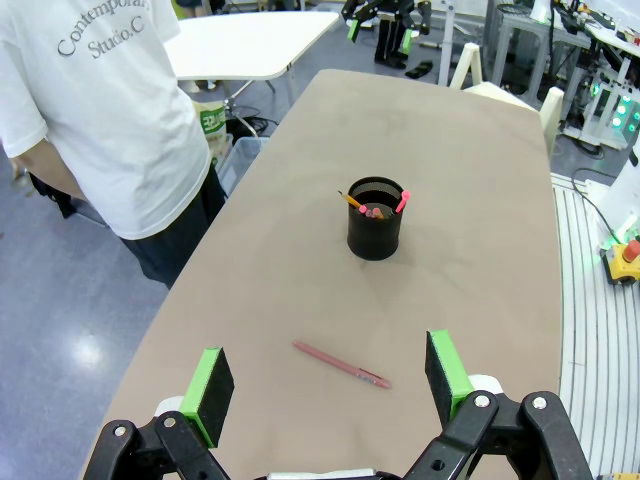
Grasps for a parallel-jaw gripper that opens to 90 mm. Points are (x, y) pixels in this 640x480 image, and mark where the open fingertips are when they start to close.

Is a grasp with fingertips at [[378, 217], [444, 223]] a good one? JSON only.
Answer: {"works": false, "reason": "slips"}

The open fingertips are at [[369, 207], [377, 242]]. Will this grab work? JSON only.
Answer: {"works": true}

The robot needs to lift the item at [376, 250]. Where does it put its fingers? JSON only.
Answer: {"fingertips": [[343, 218], [406, 225]]}

